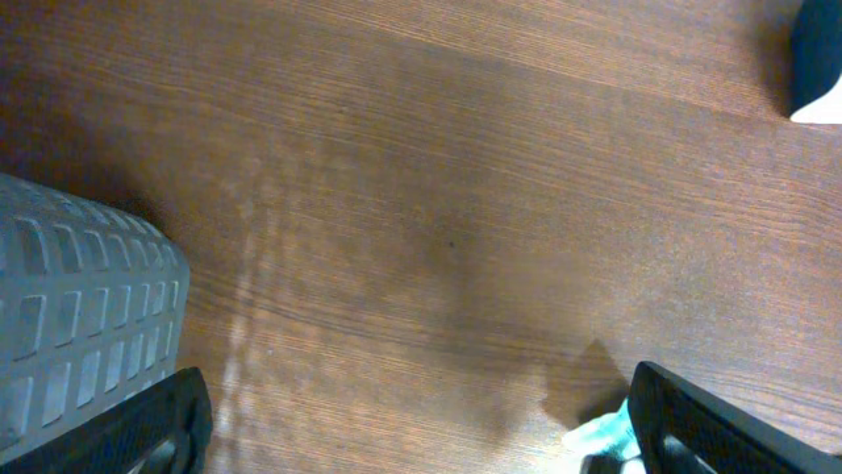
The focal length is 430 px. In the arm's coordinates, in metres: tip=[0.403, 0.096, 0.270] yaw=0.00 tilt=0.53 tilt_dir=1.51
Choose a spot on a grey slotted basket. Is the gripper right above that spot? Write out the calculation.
Grey slotted basket: at (95, 274)
Spot straight below the gripper: (409, 299)
Gap right in the picture ~ -0.168 m
Gap up in the picture ~ 0.022 m
Picture right, in the arm's axes = (cos(yaw), sin(yaw)) = (cos(0.00), sin(0.00)) = (1.000, 0.000)
Picture up, in the arm's axes = (-sin(yaw), cos(yaw)) = (0.000, 1.000)
Move = gap right * picture right + gap up * picture up = -0.168 * (1.000, 0.000) + 0.022 * (0.000, 1.000) = (-0.168, 0.022) m
Goal = tip + move = (0.403, 0.096) + (-0.168, 0.022) = (0.235, 0.118) m
Length of the move = sqrt((-0.168)**2 + 0.022**2) = 0.169 m
Lined up (within 0.02 m)? 0.169 >= 0.02, so no
